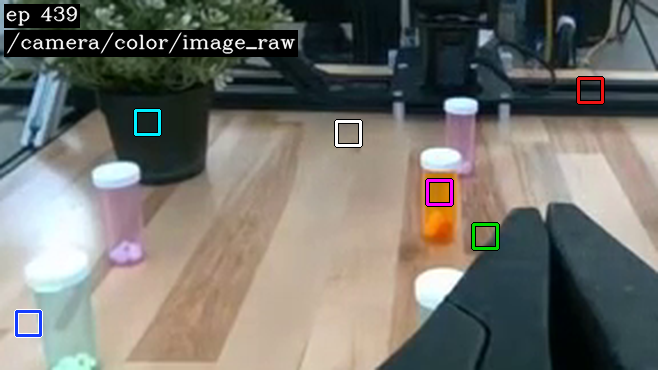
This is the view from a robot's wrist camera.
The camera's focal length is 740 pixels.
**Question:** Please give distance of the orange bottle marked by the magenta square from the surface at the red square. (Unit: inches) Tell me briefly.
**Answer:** ~15.6 inches

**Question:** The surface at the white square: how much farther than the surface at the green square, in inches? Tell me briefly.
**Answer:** 8.0 inches.

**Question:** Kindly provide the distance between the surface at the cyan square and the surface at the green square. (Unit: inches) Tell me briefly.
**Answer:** That's roughly 10.9 inches.

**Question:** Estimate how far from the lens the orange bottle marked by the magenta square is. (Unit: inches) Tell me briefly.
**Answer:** Estimated at 20.0 inches.

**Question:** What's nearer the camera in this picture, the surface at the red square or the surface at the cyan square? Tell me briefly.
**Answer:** The surface at the cyan square is the nearer one.

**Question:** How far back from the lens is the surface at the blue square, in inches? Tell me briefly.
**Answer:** The camera is 18.5 inches from the surface at the blue square.

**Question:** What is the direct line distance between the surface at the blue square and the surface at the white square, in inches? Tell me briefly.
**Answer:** Straight line: 13.8 inches.

